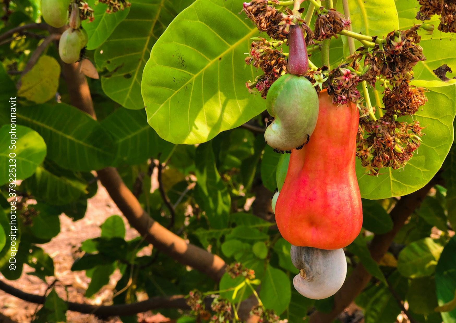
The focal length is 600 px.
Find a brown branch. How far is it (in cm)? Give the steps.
Position in the image: (133, 203)
Endpoints: (62, 65), (215, 280)
Size in the image = sqrt((215 - 62)^2 + (280 - 65)^2) = 264 px
True size: about 36.4 cm
Depth = focal length * true size / size in the image = 600 * 36.4 / 264 = 82.7 cm
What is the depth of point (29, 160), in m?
0.525
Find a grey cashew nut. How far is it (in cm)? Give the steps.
Position in the image: (318, 271)
Endpoints: (291, 260), (343, 281)
Size in the image = sqrt((343 - 291)^2 + (281 - 260)^2) = 56 px
True size: about 3.2 cm
Depth = focal length * true size / size in the image = 600 * 3.2 / 56 = 34.3 cm
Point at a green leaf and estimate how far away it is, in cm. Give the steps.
Position in the image: (70, 136)
Endpoints: (22, 107), (111, 161)
Size in the image = sqrt((111 - 22)^2 + (161 - 107)^2) = 104 px
True size: about 11.0 cm
Depth = focal length * true size / size in the image = 600 * 11.0 / 104 = 63.5 cm
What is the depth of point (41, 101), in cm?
64.0
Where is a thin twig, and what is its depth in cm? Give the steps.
Position in the image: (166, 197)
Endpoints: (159, 160), (172, 227)
Size in the image = sqrt((172 - 159)^2 + (227 - 160)^2) = 68 px
True size: about 10.0 cm
Depth = focal length * true size / size in the image = 600 * 10.0 / 68 = 88.2 cm
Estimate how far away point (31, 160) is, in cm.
52.5
